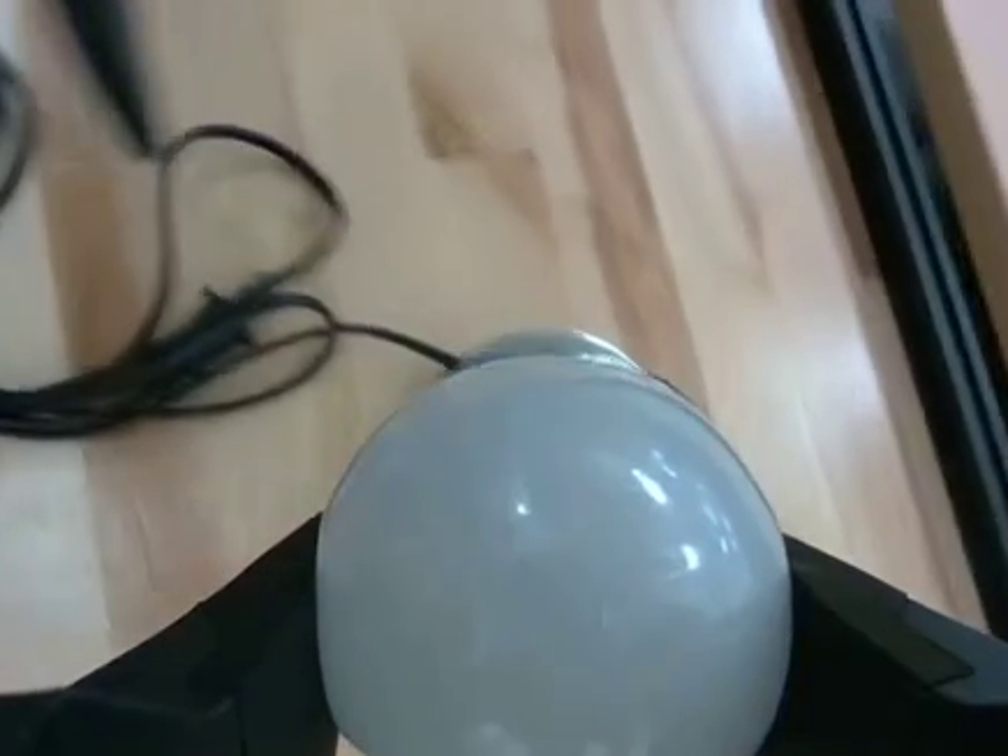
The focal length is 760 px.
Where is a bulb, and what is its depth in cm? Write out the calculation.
Location: (556, 569)
Edges: (317, 583), (789, 583)
Size in the image = 789 - 317 = 472 px
True size ≈ 5.1 cm
Depth = focal length · true size / size in the image = 760 · 5.1 / 472 = 8.2 cm
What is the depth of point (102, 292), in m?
0.256
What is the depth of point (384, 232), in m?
0.284
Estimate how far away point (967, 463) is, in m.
0.315
